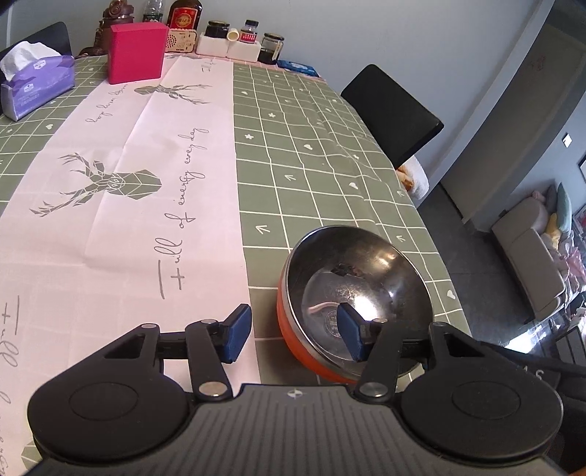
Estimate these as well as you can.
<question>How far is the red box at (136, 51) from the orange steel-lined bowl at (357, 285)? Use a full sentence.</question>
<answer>The real-world distance between the red box at (136, 51) and the orange steel-lined bowl at (357, 285) is approximately 563 mm.</answer>
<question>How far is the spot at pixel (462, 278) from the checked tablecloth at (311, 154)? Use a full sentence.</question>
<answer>The real-world distance between the spot at pixel (462, 278) and the checked tablecloth at (311, 154) is approximately 1695 mm.</answer>
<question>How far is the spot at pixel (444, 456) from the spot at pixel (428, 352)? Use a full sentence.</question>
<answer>The real-world distance between the spot at pixel (444, 456) and the spot at pixel (428, 352) is approximately 49 mm.</answer>
